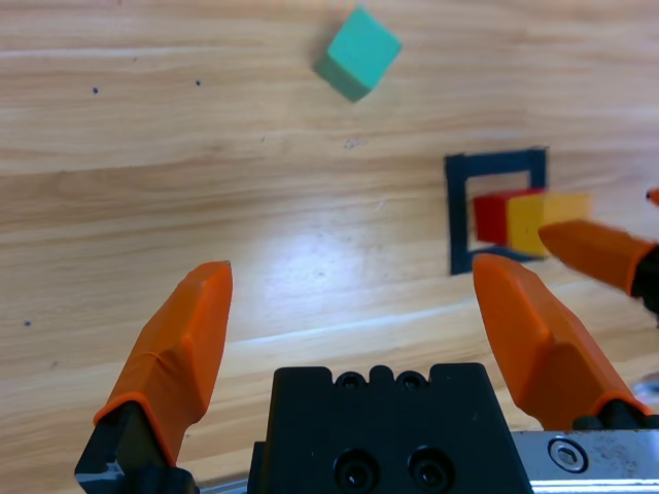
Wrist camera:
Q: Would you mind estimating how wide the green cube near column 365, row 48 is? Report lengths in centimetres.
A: Around 3.9 cm.
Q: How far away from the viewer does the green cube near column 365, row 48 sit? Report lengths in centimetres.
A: Around 26.9 cm.
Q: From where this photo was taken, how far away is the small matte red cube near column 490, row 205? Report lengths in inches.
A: Around 12.9 in.
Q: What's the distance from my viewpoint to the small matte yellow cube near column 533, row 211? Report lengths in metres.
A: Around 0.282 m.
